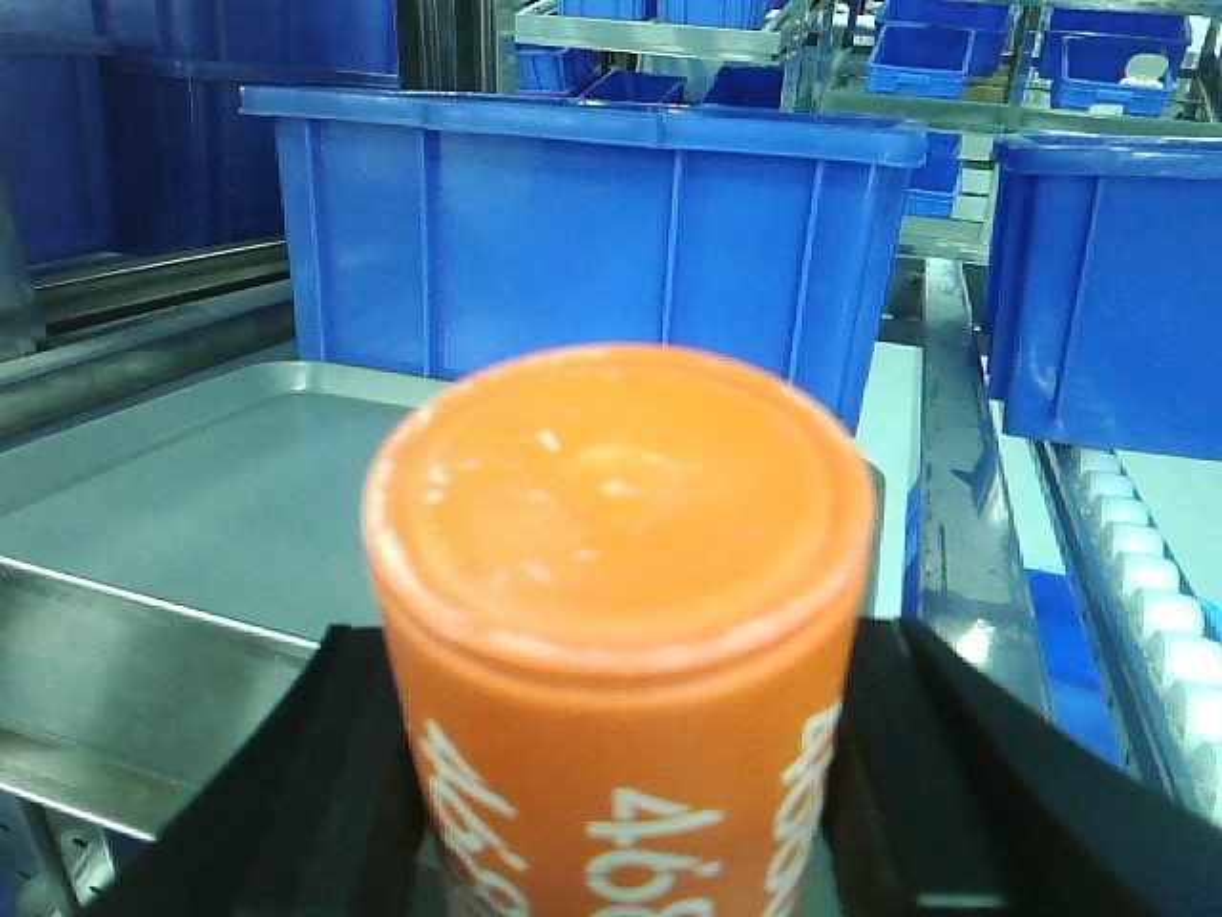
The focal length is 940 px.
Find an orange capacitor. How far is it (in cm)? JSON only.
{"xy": [623, 575], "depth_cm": 7.6}
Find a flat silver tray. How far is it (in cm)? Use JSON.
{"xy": [172, 476], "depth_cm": 43.1}
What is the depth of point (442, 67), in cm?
92.8
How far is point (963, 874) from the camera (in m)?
0.076
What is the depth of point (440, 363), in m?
0.526
